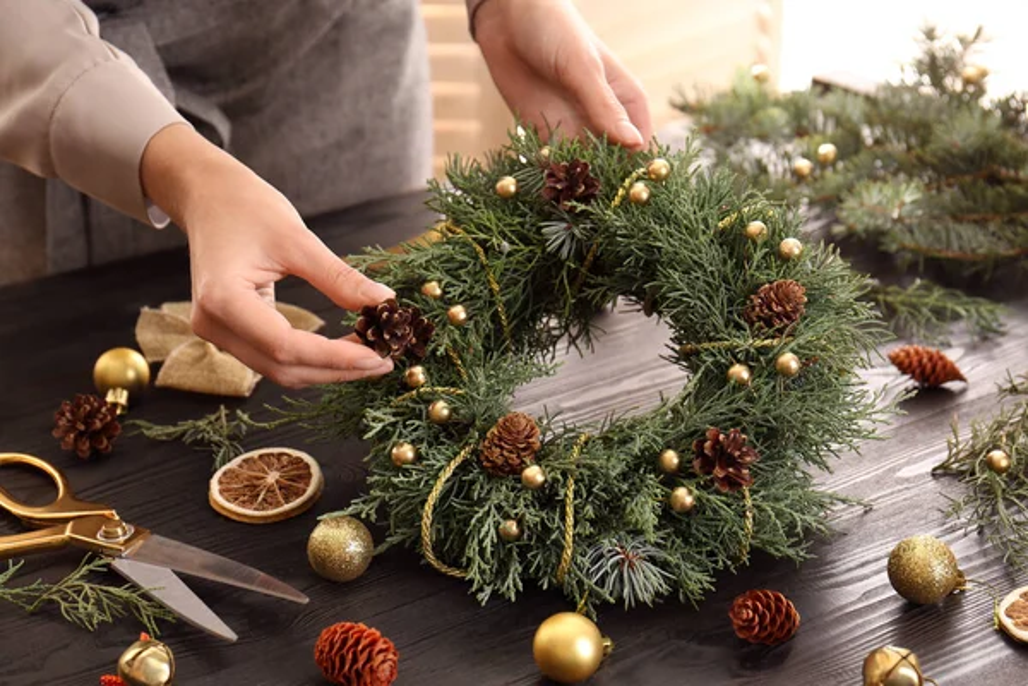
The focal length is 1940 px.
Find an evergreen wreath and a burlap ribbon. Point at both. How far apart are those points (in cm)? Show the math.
Evergreen wreath: pixel (624, 465), depth ≈ 92.0 cm
Burlap ribbon: pixel (201, 354), depth ≈ 110.5 cm
Gap across the image ≈ 23.6 cm
Depth gap = 110.5 − 92.0 = 18.5 cm
Distance = √(gap across the image² + depth gap²) = √(23.6² + 18.5²) = 30.0 cm
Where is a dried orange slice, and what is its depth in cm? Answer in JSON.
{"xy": [266, 486], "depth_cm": 99.8}
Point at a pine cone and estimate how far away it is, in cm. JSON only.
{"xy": [926, 366], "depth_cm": 108.6}
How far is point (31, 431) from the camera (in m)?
1.067
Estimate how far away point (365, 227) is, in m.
1.290
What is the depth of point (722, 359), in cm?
94.2
